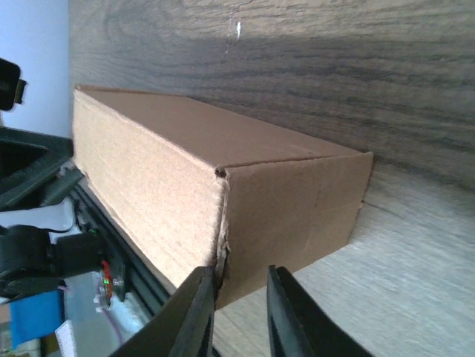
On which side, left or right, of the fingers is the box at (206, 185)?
left

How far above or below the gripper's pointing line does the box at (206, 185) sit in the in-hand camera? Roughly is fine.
up: 3 cm

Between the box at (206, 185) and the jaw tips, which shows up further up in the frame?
the box at (206, 185)

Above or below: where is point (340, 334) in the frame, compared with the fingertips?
below

